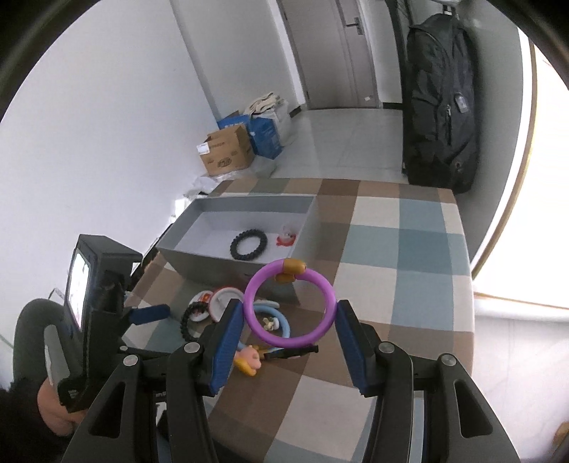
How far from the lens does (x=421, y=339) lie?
0.509 feet

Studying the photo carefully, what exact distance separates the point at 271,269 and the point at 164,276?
24.6 cm

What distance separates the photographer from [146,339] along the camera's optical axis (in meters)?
0.218

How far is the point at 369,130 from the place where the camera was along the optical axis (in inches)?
58.50

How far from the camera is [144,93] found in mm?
717

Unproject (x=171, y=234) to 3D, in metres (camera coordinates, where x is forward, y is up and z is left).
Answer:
(0.260, 0.017, 0.157)

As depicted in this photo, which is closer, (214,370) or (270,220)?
(214,370)

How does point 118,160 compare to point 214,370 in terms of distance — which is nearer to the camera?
point 214,370

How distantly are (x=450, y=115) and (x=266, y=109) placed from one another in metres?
1.289

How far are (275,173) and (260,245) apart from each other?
109.7cm

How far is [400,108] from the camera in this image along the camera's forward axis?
5.803 feet

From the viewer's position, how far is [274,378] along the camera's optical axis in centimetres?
16.7

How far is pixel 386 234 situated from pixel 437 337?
0.444ft

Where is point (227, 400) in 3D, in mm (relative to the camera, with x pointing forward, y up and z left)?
(158, -138, 57)

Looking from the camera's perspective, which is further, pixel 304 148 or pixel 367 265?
pixel 304 148

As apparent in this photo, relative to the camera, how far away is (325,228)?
278mm

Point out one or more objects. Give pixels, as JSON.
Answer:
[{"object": "purple ring", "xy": [290, 306]}]

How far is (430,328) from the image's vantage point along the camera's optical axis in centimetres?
15.8
